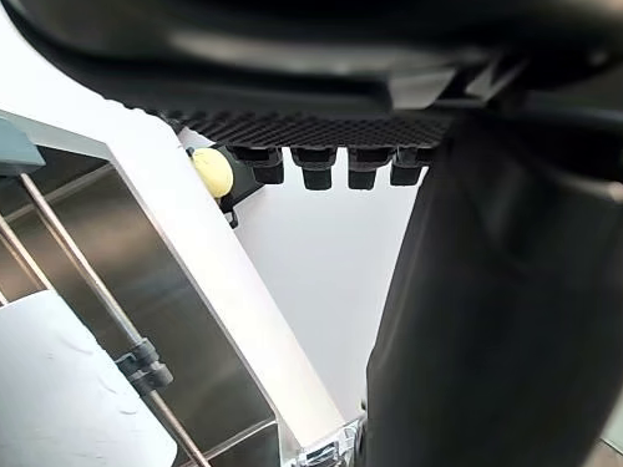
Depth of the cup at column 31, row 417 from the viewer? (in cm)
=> That's 16.7 centimeters.
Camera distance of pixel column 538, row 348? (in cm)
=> Somewhere near 4.8 centimeters.
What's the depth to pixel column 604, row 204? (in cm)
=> Maybe 4.1 centimeters.
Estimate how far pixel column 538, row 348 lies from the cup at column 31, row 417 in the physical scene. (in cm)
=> ~20.6 centimeters
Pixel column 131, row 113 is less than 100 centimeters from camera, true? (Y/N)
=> Y.
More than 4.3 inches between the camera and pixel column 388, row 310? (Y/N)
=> N.
